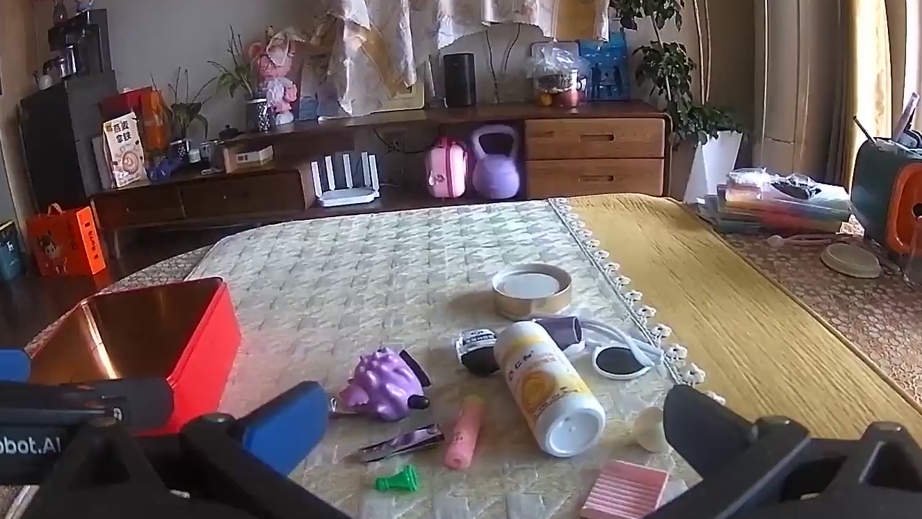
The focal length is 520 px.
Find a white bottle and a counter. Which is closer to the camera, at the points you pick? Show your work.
White bottle: at (550, 394), depth ≈ 30.5 cm
Counter: at (398, 279), depth ≈ 56.4 cm
Comparison: 30.5 < 56.4
Closer: white bottle
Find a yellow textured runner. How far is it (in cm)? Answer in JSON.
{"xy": [751, 320], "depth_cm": 44.4}
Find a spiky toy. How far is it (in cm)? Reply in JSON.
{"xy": [384, 384], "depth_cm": 33.1}
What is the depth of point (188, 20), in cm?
184.2
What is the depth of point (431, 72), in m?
1.918
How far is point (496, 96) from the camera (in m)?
2.023
